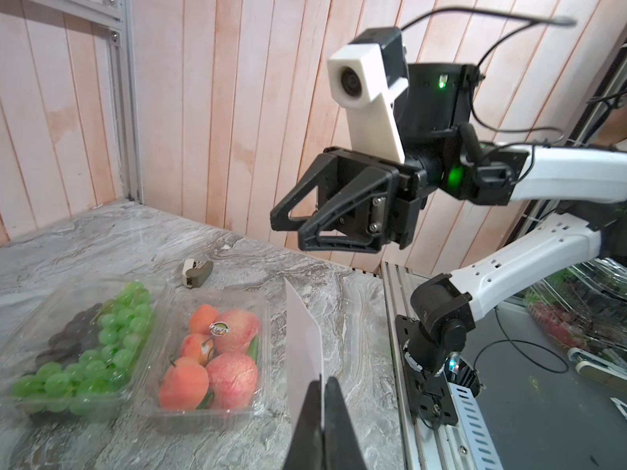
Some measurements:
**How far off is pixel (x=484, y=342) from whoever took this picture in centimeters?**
52.3 cm.

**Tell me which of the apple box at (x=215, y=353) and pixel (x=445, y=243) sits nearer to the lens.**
The apple box at (x=215, y=353).

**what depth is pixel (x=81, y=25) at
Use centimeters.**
54.6 cm.

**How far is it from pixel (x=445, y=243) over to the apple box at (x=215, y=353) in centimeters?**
60.0 cm.

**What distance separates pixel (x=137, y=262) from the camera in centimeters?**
51.2 cm.

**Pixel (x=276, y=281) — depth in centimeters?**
55.0 cm.

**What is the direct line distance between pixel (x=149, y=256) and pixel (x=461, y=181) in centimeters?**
55.3 cm.

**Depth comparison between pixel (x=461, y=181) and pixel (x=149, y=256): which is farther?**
Pixel (x=149, y=256).

